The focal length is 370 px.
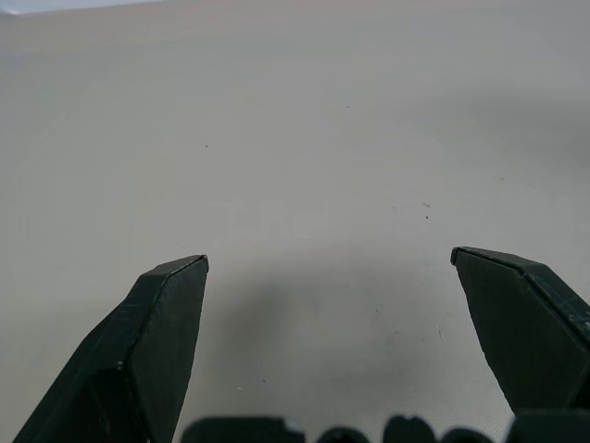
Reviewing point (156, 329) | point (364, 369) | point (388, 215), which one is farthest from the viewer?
point (388, 215)

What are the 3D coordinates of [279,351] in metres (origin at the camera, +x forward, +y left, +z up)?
(0.150, 0.007, -0.054)

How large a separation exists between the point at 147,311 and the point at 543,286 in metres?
0.08

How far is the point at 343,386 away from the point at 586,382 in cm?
9.2

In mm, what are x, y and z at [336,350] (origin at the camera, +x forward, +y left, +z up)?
(150, -17, -53)

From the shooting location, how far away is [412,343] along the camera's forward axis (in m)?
0.14

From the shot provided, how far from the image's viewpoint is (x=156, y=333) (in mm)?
68

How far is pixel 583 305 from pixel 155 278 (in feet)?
0.28

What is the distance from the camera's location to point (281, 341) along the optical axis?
0.504 ft

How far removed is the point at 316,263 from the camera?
18.1 centimetres

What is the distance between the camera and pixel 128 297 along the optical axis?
7.2 cm

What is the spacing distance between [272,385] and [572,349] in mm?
105

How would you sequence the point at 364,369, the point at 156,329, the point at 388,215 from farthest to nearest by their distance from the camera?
the point at 388,215
the point at 364,369
the point at 156,329

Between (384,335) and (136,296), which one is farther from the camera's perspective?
(384,335)

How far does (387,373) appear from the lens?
0.14 m

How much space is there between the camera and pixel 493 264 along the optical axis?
0.283ft

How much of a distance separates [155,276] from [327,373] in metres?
0.09

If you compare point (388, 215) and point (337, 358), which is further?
point (388, 215)

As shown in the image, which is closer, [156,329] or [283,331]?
[156,329]

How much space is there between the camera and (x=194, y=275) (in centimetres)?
9.4

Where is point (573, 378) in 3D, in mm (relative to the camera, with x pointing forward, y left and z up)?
(61, -48, -27)

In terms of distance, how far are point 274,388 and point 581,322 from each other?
0.349ft

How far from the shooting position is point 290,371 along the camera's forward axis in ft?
0.47
